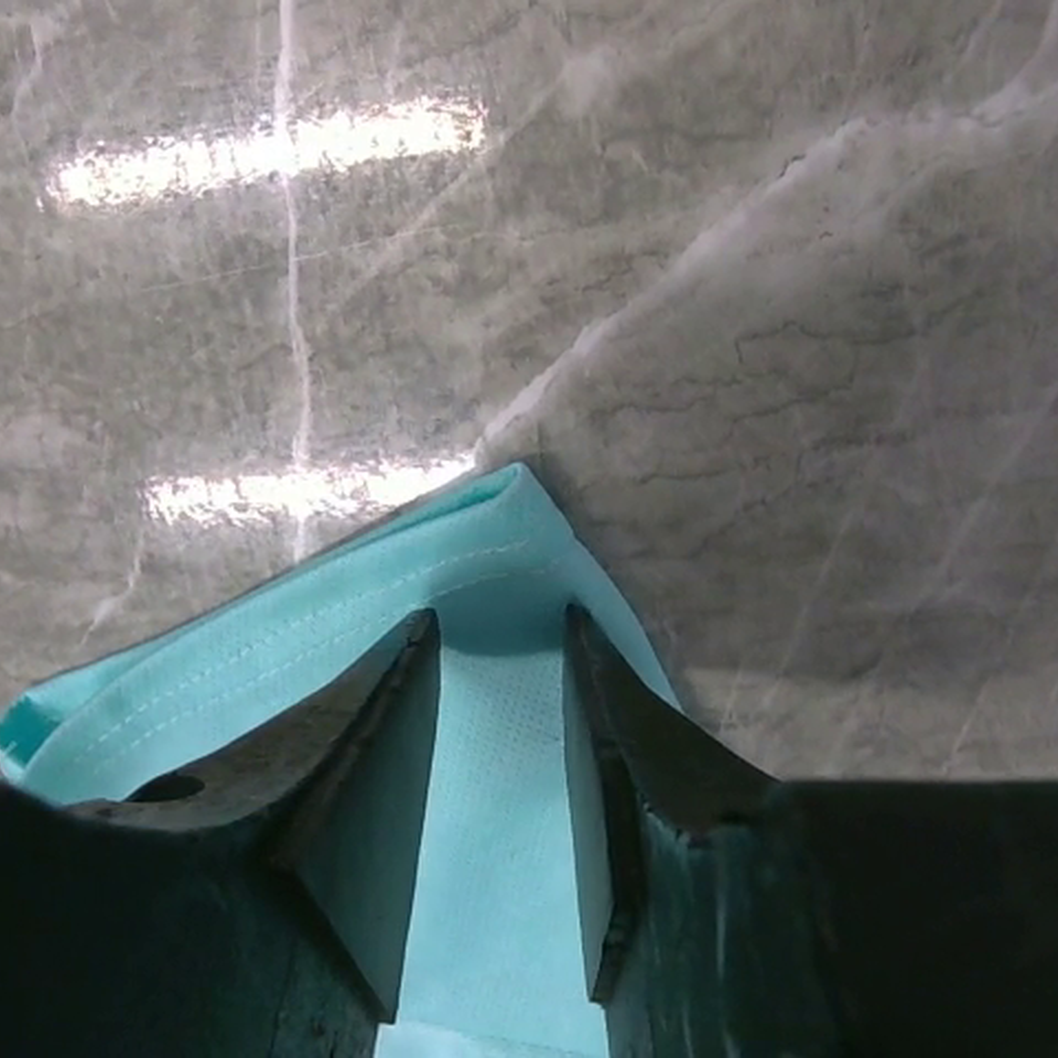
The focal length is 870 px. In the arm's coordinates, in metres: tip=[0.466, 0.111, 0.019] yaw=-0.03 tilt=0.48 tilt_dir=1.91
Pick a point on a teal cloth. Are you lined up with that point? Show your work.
Teal cloth: at (483, 552)
Going straight down, the gripper lands at: (500, 626)
Error right in the picture ≈ -0.002 m
Error up in the picture ≈ 0.015 m
Picture right, in the arm's axes = (cos(yaw), sin(yaw)) = (cos(-0.03), sin(-0.03)) = (1.000, -0.030)
Picture up, in the arm's axes = (-sin(yaw), cos(yaw)) = (0.030, 1.000)
Move = error right × picture right + error up × picture up = -0.002 × (1.000, -0.030) + 0.015 × (0.030, 1.000) = (-0.002, 0.015) m
Target = tip + move = (0.466, 0.111) + (-0.002, 0.015) = (0.464, 0.126) m
Distance to move = √((-0.002)² + 0.015²) = 0.015 m
Lined up (within 0.02 m)? 0.015 < 0.02, so yes
